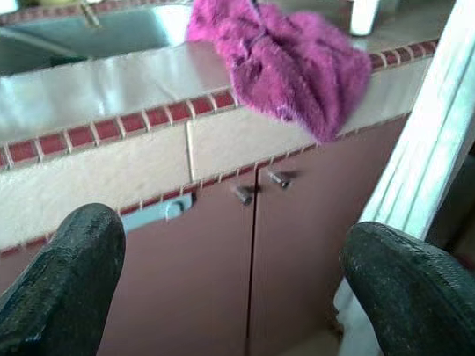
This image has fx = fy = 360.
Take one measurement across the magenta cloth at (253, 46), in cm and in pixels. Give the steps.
Physical size ≈ 20.7 cm
Edges: (190, 16), (362, 99)
Apparent size = √((362 - 190)² + (99 - 16)²) = 191 px
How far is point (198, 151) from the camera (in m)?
0.305
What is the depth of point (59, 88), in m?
0.320
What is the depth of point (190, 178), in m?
0.321
